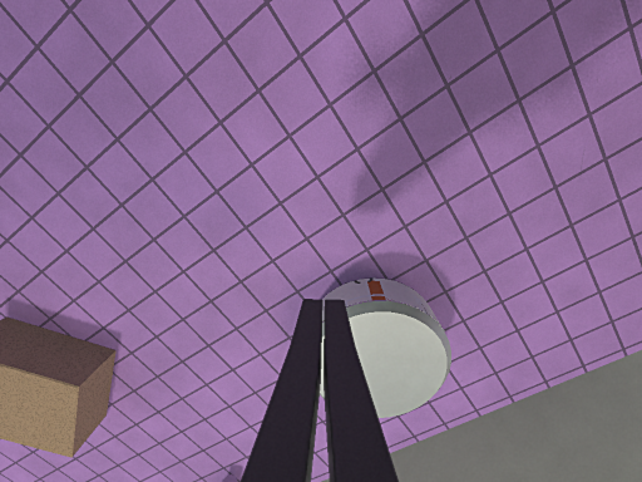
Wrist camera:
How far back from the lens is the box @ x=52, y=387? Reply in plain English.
It's roughly 17.4 cm from the lens.

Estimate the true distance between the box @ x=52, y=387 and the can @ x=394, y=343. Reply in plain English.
The distance is about 21.3 cm.

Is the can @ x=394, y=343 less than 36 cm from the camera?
yes

